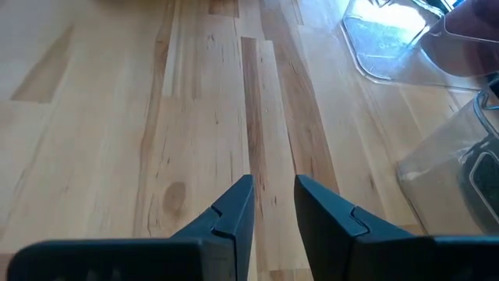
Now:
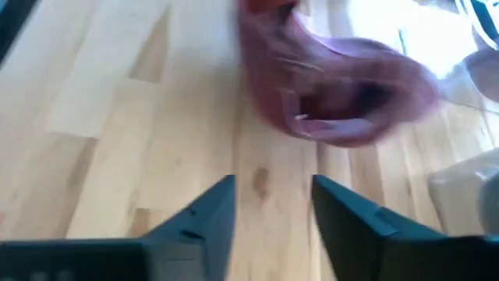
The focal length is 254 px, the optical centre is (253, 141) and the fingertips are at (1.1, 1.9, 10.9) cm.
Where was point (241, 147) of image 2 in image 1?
[151, 162]
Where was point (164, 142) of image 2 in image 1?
[50, 164]
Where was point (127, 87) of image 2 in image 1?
[9, 109]
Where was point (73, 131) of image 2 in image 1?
out of view
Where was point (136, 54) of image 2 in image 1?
[24, 77]
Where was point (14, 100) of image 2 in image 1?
out of view
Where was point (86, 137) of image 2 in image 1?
out of view
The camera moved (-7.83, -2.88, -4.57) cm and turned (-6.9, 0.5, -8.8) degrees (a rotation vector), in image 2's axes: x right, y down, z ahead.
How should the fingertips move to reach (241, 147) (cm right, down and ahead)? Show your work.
In image 1: (151, 162)
Lens distortion: small
Without the rotation = (151, 162) rotated by (6.9, -0.5, 8.8) degrees = (149, 115)
Shift in x = 149 − 241 = -92 px
Pixels from centre = 149 − 253 = -104 px
Depth = (focal length × move right − pixels from centre × move ahead) ÷ shift = (254 × (-7.83) − (-104) × (-4.57)) ÷ (-92) = (-1988.82 − 475.28) ÷ (-92) = -2464.1 ÷ (-92) = 26.8 cm
Right of the camera = (x − centre x) × depth ÷ focal length = (241 − 253) × 26.8 ÷ 254 = -1.3 cm
Down from the camera = (y − centre y) × depth ÷ focal length = (147 − 141) × 26.8 ÷ 254 = 0.6 cm
From the fingertips = (right, down, depth) − fingertips = (-1.3, 0.6, 26.8) − (1.1, 1.9, 10.9) = (-2.4, -1.3, 15.9) cm
If I closed now, would that point be between the fingertips? no
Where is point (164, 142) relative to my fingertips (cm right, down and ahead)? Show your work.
In image 1: (50, 164)
Lens distortion: small
Without the rotation = (50, 164) rotated by (6.9, -0.5, 8.8) degrees = (47, 102)
Shift in x = 47 − 164 = -117 px
Pixels from centre = 47 − 253 = -206 px
Depth = (focal length × move right − pixels from centre × move ahead) ÷ shift = (254 × (-7.83) − (-206) × (-4.57)) ÷ (-117) = (-1988.82 − 941.42) ÷ (-117) = -2930.24 ÷ (-117) = 25.0 cm
Right of the camera = (x − centre x) × depth ÷ focal length = (164 − 253) × 25.0 ÷ 254 = -8.8 cm
Down from the camera = (y − centre y) × depth ÷ focal length = (142 − 141) × 25.0 ÷ 254 = 0.1 cm
From the fingertips = (right, down, depth) − fingertips = (-8.8, 0.1, 25.0) − (1.1, 1.9, 10.9) = (-9.9, -1.8, 14.1) cm
If I closed now, would that point be between the fingertips? no
